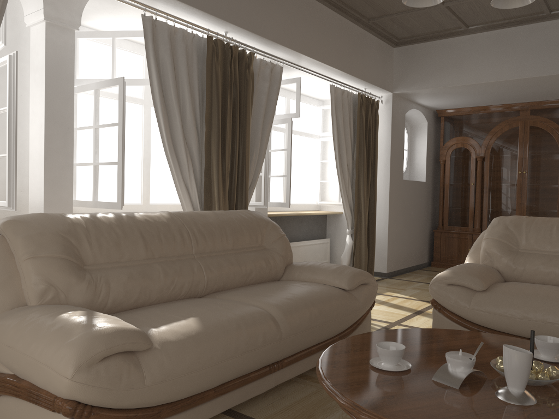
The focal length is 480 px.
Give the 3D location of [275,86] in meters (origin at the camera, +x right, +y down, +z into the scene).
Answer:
(-0.03, -1.12, 4.42)

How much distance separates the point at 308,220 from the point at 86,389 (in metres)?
4.84

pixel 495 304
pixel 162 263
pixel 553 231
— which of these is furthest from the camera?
pixel 553 231

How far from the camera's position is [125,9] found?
3.45m

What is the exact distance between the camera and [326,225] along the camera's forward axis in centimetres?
659

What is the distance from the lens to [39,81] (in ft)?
10.3

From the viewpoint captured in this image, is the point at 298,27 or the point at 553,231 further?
the point at 298,27

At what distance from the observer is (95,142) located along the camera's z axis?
139 inches

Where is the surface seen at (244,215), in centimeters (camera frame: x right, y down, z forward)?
(-23, 4, 320)

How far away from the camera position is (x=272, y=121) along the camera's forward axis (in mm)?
4373

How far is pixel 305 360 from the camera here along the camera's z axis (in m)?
2.54

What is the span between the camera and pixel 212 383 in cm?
194

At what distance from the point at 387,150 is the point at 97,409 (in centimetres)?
507

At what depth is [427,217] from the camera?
23.3 ft

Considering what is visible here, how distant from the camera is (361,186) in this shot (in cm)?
557

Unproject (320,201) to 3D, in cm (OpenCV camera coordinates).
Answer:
(56, -11, 655)

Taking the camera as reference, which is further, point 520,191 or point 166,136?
point 520,191

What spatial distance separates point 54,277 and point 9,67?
147cm

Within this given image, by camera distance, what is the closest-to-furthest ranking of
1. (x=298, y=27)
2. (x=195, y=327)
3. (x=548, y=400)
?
(x=548, y=400), (x=195, y=327), (x=298, y=27)

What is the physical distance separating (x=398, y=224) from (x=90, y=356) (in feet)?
17.2

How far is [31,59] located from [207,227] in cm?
169

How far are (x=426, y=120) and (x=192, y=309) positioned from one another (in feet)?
18.5
